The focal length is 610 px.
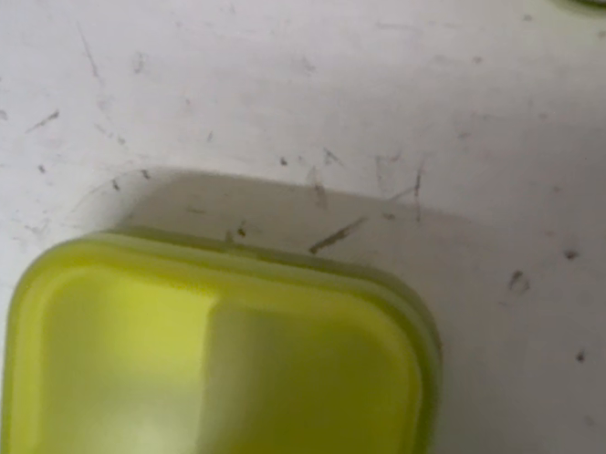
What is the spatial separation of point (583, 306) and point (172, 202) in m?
0.074

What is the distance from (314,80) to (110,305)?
0.047 meters

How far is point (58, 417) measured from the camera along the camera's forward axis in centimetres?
10.5

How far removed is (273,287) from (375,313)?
1.6cm

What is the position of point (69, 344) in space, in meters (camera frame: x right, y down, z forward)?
(-0.037, 0.018, 0.102)

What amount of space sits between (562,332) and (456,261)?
0.069 ft

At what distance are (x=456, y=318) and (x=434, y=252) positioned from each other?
0.037 ft

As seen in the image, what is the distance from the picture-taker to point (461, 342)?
105 mm

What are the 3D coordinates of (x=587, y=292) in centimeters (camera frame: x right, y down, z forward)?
(4.7, 1.0, 9.8)

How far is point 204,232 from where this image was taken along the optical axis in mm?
114

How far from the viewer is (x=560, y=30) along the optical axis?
93mm

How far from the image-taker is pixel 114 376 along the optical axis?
0.331ft

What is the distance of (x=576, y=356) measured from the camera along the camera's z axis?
0.327ft

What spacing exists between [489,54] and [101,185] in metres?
0.072

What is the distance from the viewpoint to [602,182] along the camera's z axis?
0.095 m

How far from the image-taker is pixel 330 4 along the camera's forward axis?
10.2 centimetres

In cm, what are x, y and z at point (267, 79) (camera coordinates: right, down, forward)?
(-0.5, -2.3, 10.6)

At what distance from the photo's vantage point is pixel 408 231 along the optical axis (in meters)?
0.104
